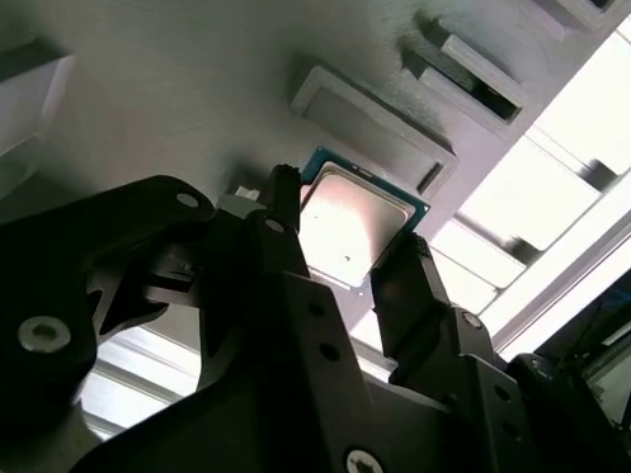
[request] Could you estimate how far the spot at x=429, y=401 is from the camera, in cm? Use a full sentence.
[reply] The spot at x=429, y=401 appears at a camera distance of 9.0 centimeters.
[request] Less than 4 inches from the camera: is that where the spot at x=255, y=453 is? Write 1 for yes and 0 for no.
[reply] 1
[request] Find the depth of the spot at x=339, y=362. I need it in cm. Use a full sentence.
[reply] The depth of the spot at x=339, y=362 is 7.9 centimeters.
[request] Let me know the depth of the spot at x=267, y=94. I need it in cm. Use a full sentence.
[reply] The estimated depth of the spot at x=267, y=94 from the camera is 17.0 centimeters.
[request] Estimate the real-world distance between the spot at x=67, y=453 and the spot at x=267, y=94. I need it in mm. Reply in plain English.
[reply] Straight-line distance, the spot at x=67, y=453 to the spot at x=267, y=94: 133 millimeters.
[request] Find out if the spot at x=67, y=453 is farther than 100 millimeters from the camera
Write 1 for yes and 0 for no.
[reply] 0
